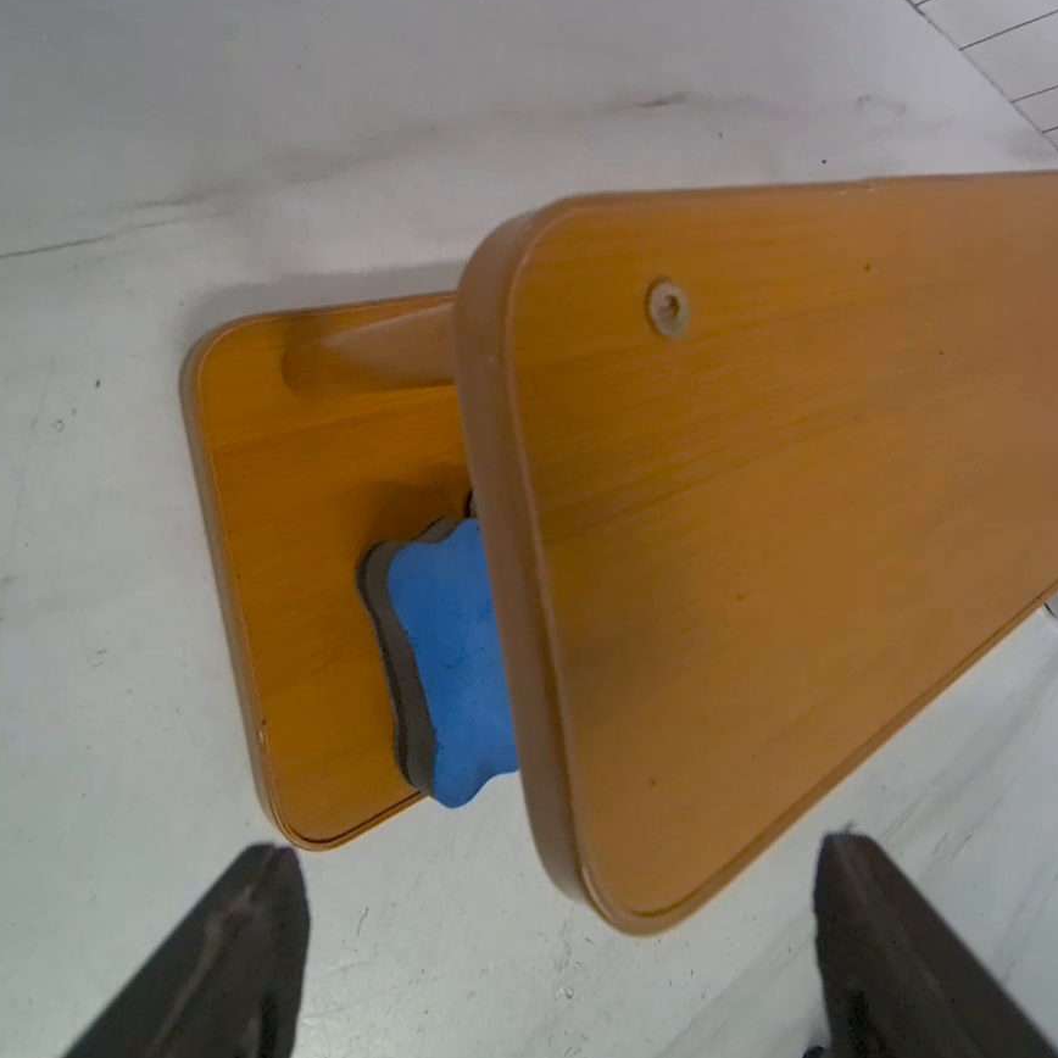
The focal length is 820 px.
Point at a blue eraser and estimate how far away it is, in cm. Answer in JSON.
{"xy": [418, 578], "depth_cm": 21.9}
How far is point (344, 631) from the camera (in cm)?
22.9
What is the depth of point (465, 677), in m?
0.225
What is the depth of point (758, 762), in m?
0.126
